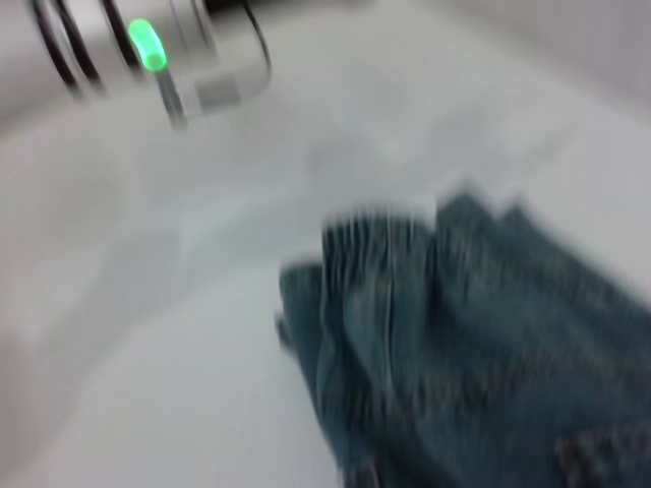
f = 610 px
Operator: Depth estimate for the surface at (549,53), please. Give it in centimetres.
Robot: 52.5 centimeters.
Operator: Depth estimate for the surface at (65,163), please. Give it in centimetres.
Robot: 63.9 centimeters.
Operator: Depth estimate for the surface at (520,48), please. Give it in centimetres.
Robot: 55.7 centimeters.
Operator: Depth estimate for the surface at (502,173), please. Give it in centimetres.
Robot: 47.8 centimeters.
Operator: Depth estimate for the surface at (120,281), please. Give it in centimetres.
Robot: 48.9 centimeters.
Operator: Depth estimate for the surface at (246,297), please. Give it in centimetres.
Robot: 44.5 centimeters.
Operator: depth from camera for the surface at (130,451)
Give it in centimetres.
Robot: 37.4 centimeters.
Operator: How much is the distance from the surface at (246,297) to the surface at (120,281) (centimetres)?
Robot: 11.4 centimeters.
